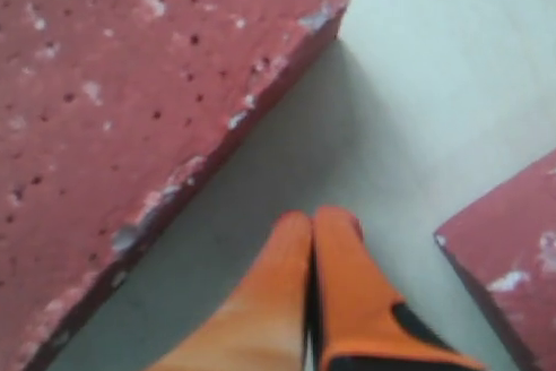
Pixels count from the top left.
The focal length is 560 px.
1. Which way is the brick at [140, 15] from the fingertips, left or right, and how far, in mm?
30 millimetres left
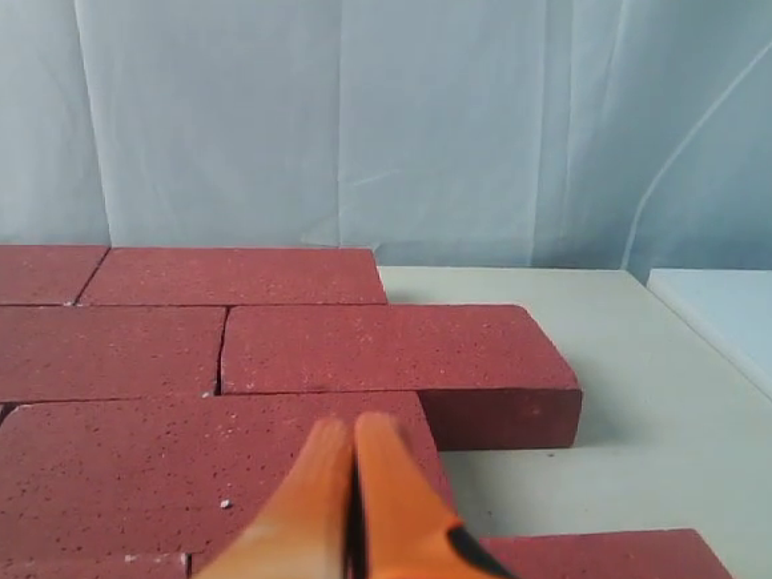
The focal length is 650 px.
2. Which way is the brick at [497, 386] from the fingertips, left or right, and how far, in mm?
91 millimetres right
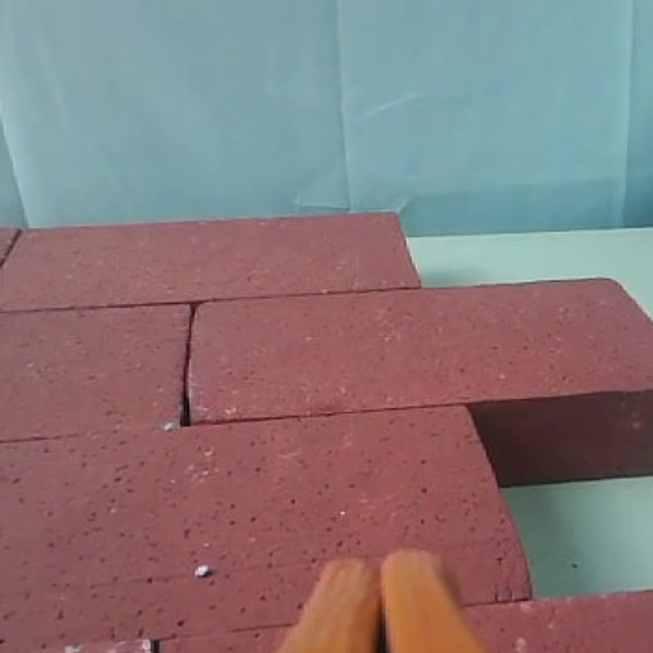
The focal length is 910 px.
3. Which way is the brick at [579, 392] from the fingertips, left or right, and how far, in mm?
89 millimetres right
